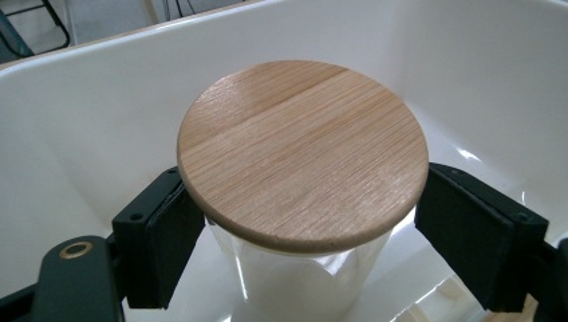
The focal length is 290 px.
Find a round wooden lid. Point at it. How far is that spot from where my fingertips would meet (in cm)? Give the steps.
Where the fingertips would meet: pixel (308, 180), depth: about 11.4 cm
Round wooden lid: pixel (302, 152), depth: about 7.4 cm
Forward = object depth - fingertip depth = 7.4 - 11.4 = -4.0 cm
Right of the fingertips: about -0.5 cm
Down from the fingertips: about -1.0 cm
Straight-line distance = sqrt(forward^2 + right^2 + down^2) = sqrt((-4.0)^2 + (-0.5)^2 + (-1.0)^2) = 4.2 cm
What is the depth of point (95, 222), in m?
0.15
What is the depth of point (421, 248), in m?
0.15
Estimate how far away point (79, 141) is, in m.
0.13
